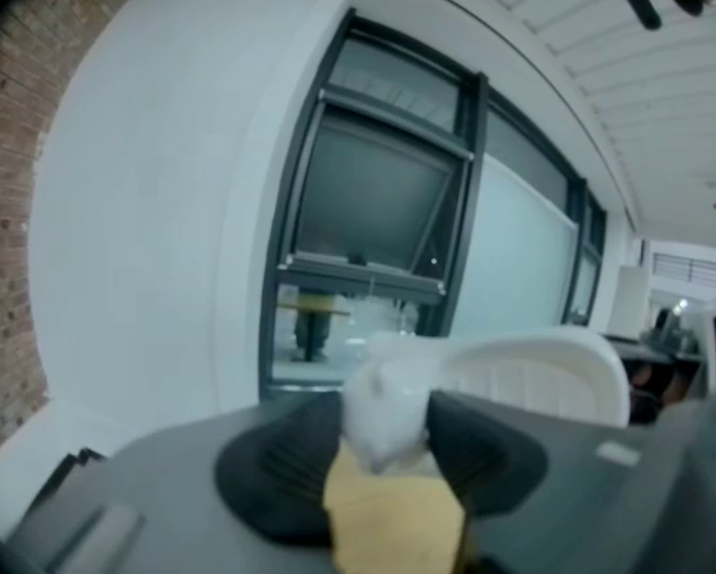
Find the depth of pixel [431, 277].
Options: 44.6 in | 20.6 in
44.6 in

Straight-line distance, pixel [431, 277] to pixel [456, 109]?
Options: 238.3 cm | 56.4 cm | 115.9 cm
115.9 cm

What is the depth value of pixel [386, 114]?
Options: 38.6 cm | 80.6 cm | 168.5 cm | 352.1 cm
80.6 cm

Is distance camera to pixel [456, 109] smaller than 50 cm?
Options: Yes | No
No

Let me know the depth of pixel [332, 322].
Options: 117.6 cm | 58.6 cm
117.6 cm

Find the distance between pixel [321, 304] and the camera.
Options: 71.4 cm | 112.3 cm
112.3 cm

